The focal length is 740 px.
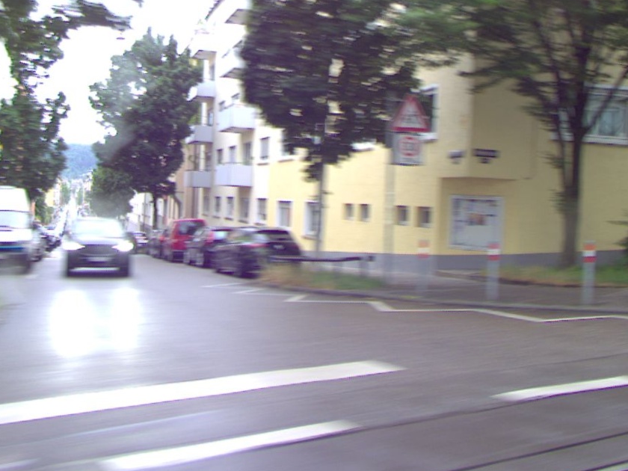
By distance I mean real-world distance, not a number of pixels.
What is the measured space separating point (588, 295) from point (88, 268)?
12908 millimetres

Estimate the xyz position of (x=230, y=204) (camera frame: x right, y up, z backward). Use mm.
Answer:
(-4822, 1707, -41798)

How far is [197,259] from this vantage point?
25.6 meters

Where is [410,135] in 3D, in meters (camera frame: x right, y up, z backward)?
(1.87, 1.91, -14.83)

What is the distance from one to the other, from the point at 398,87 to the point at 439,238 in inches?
156

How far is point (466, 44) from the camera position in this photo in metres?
15.8

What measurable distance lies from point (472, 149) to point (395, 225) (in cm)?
396

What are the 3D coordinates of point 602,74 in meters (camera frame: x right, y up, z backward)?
(6.84, 3.75, -18.56)

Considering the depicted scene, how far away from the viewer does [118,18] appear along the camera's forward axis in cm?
1259

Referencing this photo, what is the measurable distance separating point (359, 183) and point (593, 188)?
23.2 ft

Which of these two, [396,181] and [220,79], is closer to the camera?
[396,181]

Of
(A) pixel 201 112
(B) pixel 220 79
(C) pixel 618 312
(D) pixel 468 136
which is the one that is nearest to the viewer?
(C) pixel 618 312

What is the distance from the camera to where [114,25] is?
12611 mm

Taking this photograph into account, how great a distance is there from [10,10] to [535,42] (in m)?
10.5

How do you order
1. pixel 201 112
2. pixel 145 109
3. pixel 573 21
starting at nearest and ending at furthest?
pixel 573 21
pixel 145 109
pixel 201 112

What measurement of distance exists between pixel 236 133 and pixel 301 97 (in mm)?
26149

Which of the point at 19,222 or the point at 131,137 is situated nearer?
the point at 19,222

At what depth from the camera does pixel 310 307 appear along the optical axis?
10.7 m

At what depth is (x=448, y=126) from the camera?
18.2 m

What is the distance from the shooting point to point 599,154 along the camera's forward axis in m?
18.7

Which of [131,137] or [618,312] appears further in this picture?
[131,137]

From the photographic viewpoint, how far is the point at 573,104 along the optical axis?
53.1 ft

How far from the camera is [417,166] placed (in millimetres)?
19603
